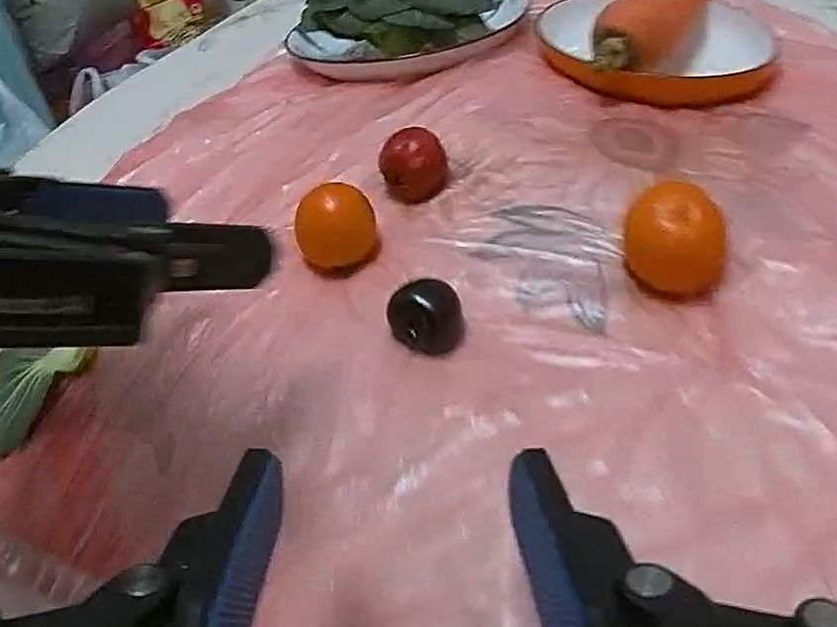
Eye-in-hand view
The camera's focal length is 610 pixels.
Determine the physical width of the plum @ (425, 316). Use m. 0.029
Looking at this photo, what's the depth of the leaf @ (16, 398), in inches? 9.6
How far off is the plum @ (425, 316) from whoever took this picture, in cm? 22.2
